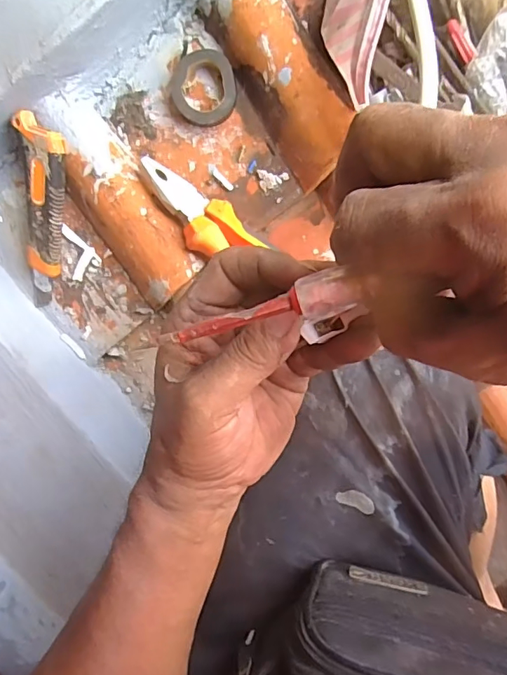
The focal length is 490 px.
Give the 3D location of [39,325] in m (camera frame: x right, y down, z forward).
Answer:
(-0.202, -0.012, 0.459)

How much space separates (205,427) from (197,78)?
338 millimetres

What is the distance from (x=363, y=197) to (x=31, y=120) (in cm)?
35.1

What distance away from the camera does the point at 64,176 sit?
415mm

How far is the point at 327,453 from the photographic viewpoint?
0.334 meters

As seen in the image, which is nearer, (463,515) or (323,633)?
(323,633)

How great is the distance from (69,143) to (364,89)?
9.45 inches

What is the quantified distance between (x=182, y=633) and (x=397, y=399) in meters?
0.199

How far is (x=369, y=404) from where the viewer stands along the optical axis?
1.095ft

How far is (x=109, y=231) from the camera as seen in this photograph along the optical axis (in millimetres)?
431

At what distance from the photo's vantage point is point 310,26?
417mm

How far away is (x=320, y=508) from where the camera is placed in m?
0.336

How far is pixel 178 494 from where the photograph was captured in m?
0.256

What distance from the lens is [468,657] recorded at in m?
0.242

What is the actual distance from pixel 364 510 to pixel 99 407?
0.858ft

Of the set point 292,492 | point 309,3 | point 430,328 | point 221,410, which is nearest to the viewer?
point 430,328

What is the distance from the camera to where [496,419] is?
1.576 feet

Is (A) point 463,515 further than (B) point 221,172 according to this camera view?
No

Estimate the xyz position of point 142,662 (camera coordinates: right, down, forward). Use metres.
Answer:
(-0.061, 0.177, 0.265)

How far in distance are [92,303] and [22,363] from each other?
0.292 ft

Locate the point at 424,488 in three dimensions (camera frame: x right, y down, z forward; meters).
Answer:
(0.118, 0.104, 0.334)

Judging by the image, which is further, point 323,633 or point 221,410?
point 323,633

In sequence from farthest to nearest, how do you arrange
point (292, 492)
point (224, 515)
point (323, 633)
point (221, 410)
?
1. point (292, 492)
2. point (224, 515)
3. point (323, 633)
4. point (221, 410)
